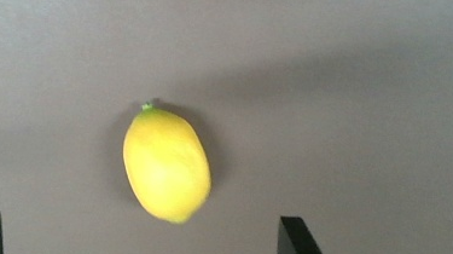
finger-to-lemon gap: 18.0 centimeters
